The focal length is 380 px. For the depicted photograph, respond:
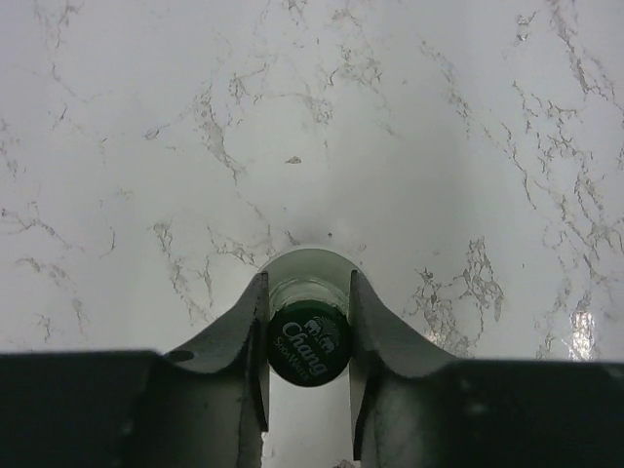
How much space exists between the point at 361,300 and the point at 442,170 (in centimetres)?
20.6

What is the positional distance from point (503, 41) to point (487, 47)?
1.4 cm

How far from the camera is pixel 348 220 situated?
28.6 cm

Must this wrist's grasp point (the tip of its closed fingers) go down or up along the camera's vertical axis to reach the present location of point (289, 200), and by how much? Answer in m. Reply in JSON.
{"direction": "up", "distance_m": 0.045}

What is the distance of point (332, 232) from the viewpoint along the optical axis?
0.285 meters

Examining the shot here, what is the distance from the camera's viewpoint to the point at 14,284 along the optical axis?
11.26 inches

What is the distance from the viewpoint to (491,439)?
31 millimetres

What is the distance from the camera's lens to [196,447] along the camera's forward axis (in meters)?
0.049

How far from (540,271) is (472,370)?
0.957 ft

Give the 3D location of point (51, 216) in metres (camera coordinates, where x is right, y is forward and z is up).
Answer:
(-0.203, 0.288, 0.014)

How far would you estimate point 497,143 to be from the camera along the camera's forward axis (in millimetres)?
287

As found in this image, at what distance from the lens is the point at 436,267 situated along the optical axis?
283 mm

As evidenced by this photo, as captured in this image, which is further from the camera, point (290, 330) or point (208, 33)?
point (208, 33)

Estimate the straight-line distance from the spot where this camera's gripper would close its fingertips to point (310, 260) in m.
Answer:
0.013

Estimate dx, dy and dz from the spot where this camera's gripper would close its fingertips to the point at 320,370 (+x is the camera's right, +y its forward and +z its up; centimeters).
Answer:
(0.2, -3.2, -2.3)

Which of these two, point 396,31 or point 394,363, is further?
point 396,31

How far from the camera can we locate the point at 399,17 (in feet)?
0.959

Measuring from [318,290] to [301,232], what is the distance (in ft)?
0.519

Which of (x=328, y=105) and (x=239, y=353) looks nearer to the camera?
(x=239, y=353)

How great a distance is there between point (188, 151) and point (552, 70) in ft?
0.933

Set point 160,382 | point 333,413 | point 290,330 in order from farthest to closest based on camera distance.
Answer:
point 333,413, point 290,330, point 160,382

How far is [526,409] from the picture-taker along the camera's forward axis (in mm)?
31

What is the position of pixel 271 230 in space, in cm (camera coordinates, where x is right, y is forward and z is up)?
(-3.5, 28.6, 0.4)

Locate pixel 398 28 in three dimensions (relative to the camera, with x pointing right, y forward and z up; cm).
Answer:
(6.2, 29.2, 15.9)

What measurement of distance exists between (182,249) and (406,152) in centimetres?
18.3

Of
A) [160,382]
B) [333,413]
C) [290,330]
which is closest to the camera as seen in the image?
[160,382]

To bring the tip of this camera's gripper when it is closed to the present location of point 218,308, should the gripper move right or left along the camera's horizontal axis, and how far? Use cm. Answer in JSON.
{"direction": "left", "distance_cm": 7.2}
